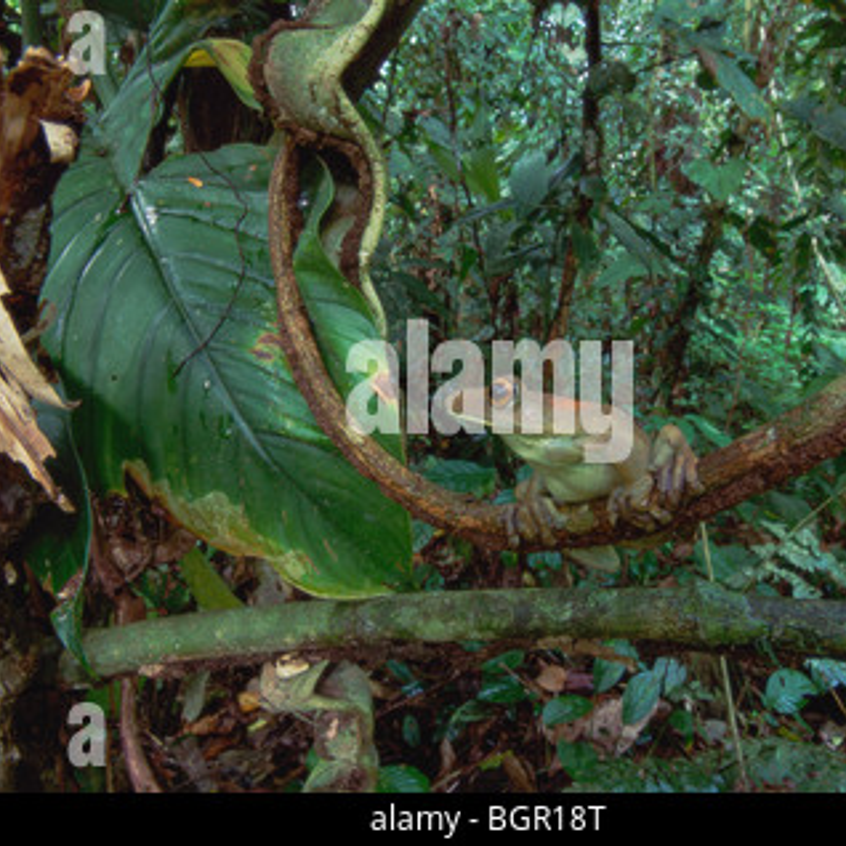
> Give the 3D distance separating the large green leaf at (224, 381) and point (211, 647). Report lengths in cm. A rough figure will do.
15 centimeters
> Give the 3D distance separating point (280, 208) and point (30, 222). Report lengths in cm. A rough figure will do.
12 centimeters
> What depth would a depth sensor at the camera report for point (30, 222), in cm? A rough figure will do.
41 centimeters
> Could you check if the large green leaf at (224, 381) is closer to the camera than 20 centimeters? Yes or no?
no
